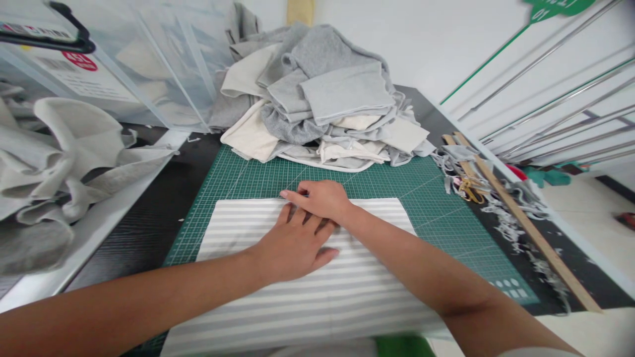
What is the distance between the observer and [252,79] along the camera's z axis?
0.339 m

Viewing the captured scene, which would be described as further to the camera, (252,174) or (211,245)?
(252,174)

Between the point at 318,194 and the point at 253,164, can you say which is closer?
the point at 318,194

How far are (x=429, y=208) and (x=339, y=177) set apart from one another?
23.1 cm

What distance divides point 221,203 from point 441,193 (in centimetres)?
51.7

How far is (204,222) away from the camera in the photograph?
259 millimetres

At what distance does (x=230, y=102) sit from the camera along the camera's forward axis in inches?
13.34

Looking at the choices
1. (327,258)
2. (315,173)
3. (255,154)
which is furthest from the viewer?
(315,173)

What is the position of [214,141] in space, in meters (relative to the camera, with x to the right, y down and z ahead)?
(-0.249, -0.118, 0.382)

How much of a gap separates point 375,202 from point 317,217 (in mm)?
152

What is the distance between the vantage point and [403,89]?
907 mm

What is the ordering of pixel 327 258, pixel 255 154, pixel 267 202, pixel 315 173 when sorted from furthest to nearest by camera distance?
pixel 315 173, pixel 255 154, pixel 267 202, pixel 327 258

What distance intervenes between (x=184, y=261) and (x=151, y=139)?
0.376 metres

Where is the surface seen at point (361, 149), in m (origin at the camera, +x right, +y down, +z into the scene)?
(0.119, -0.092, 0.383)

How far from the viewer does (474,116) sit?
1076mm

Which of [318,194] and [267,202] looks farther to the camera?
[267,202]

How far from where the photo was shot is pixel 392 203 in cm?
34.5

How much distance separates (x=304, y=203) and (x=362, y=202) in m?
0.146

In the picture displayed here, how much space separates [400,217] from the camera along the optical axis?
33.0cm

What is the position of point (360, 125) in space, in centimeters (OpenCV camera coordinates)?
(10.1, -14.9, 33.4)

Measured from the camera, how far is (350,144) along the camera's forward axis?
0.369 metres

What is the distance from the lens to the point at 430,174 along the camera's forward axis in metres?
0.438

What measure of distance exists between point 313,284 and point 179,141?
1.523ft
